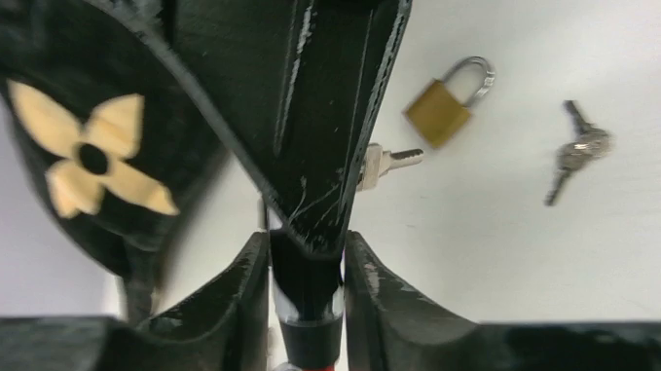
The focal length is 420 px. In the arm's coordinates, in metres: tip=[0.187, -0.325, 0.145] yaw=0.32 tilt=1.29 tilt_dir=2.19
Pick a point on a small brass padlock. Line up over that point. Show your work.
Small brass padlock: at (437, 114)
Going straight down, the gripper lands at: (479, 265)
Error right in the picture: about -0.011 m
Error up in the picture: about 0.094 m
Picture right, in the arm's axes = (cos(yaw), sin(yaw)) = (cos(0.32), sin(0.32)) = (0.949, 0.315)
Picture up, in the arm's axes = (-sin(yaw), cos(yaw)) = (-0.315, 0.949)
Move = error right * picture right + error up * picture up = -0.011 * (0.949, 0.315) + 0.094 * (-0.315, 0.949) = (-0.040, 0.086) m
New position = tip + move = (0.187, -0.325) + (-0.040, 0.086) = (0.147, -0.239) m
Distance to move = sqrt((-0.040)^2 + 0.086^2) = 0.095 m
Lined up to begin with (within 0.02 m)? 0.095 >= 0.02, so no
